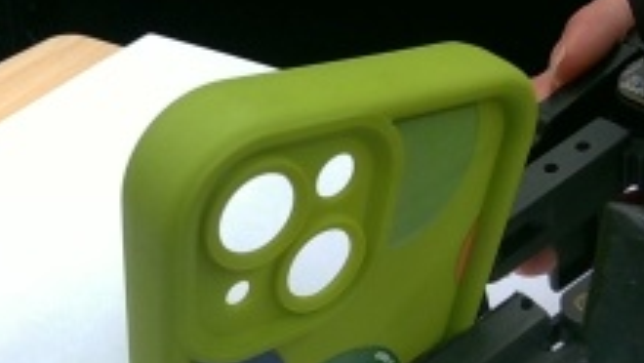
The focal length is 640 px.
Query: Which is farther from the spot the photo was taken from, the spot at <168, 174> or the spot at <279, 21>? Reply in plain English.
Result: Comparing the spot at <279, 21> and the spot at <168, 174>, the more distant object is the spot at <279, 21>.
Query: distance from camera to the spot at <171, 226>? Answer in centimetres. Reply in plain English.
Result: Seen from the camera, the spot at <171, 226> lies at a depth of 8 centimeters.
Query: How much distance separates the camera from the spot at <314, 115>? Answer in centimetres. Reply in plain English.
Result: The z-distance from the camera to the spot at <314, 115> is 8 centimeters.
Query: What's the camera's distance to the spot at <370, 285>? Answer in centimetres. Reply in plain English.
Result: Looking through the camera, the spot at <370, 285> is about 11 centimeters away.
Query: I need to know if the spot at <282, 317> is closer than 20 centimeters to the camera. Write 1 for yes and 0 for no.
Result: 1
